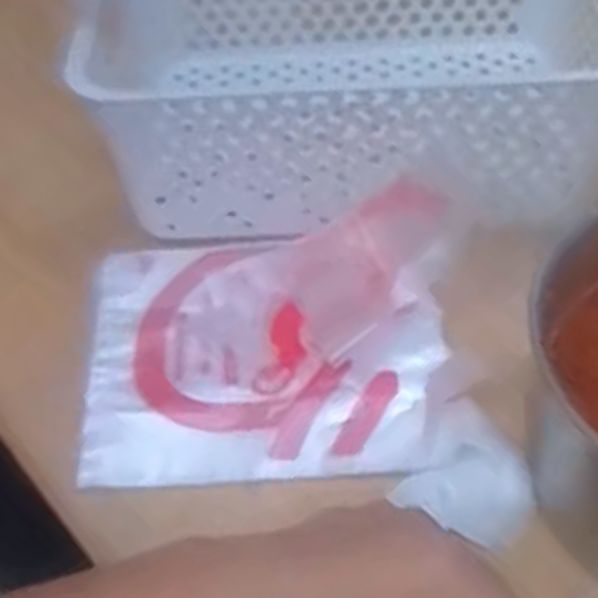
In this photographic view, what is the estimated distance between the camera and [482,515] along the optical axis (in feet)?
1.398

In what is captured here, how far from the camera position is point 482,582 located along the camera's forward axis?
349 millimetres

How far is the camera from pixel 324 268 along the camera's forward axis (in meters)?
0.481

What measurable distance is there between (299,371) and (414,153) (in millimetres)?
183

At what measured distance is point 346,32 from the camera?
63.5cm

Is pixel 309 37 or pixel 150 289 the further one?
pixel 309 37

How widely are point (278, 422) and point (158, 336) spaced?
0.084 meters

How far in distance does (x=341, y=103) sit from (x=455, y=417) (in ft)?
0.818

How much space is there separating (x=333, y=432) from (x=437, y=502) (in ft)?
0.190

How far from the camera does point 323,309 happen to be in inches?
18.29

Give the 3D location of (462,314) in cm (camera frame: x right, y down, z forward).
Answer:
(8.7, 0.8, 50.4)

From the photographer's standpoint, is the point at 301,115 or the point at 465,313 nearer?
the point at 465,313

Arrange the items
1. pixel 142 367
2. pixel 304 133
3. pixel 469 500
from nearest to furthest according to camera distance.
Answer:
pixel 469 500
pixel 142 367
pixel 304 133

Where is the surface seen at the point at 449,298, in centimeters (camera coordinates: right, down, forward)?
(8.0, -0.1, 50.3)

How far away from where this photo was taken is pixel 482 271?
50.5 centimetres

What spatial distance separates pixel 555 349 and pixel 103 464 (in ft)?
0.706

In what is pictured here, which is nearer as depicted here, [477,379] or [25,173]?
[477,379]

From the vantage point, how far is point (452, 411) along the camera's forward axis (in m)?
0.447

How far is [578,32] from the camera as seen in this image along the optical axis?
629mm

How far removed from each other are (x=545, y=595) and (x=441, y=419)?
87 millimetres

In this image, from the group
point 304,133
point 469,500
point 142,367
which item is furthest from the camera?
point 304,133

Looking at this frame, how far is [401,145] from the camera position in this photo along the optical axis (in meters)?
0.586

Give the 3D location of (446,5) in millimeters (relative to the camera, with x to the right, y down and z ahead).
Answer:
(100, -199, 623)
